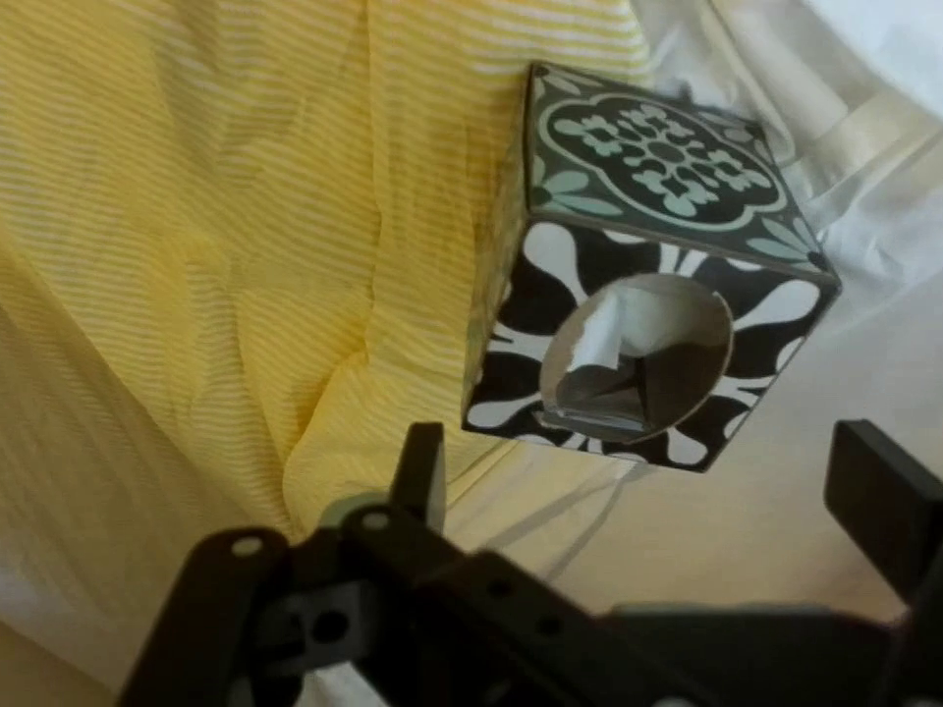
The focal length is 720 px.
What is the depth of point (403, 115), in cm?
36.7
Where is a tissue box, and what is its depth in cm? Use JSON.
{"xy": [656, 281], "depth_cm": 24.3}
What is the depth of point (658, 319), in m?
0.264
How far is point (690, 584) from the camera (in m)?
0.522
